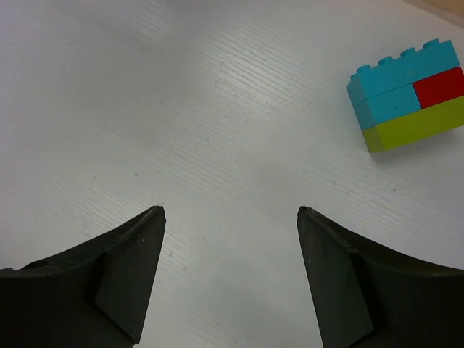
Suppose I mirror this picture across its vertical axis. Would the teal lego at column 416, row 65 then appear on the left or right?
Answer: left
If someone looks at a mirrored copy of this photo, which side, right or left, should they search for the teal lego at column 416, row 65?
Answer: left
